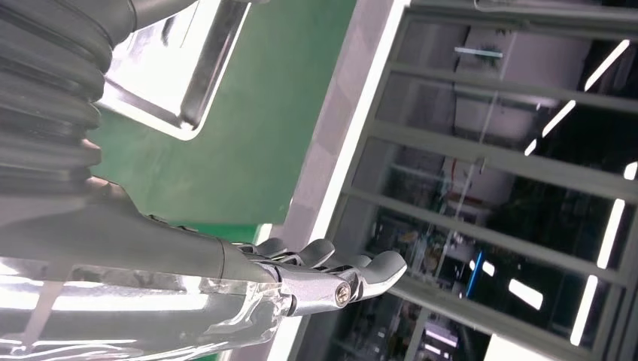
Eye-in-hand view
Q1. Is the point at <152, 168> farther from the camera than the point at <552, 239>, or is it the other way around?
A1. The point at <552, 239>.

Q2. Is the point at <321, 20> farther from the camera than the point at <548, 103>, or is it the other way around?
A2. The point at <548, 103>.

Q3. Tell me how far into the scene the point at <570, 89> sits, measured from the camera. Spell it out.
A3. Two hundred thirty centimetres.

Q4. How far is it from the point at <321, 20> over to the point at <552, 239>? Spell it out.
A4. Two hundred thirty-six centimetres.

Q5. Give the depth of the point at <349, 332> relative to the camera. Spell it out.
A5. Two hundred fifty-eight centimetres.

Q6. Please report the distance between the lens and the point at <461, 200>. Spell it out.
A6. Two hundred forty-six centimetres.

Q7. What's the 3D distance the point at <570, 89> to the point at <152, 168>? Spell it out.
A7. Two hundred eighty-five centimetres.

Q8. Distance between the point at <461, 200> and the point at <349, 332> please
Spell it out.
A8. One hundred thirty-six centimetres.

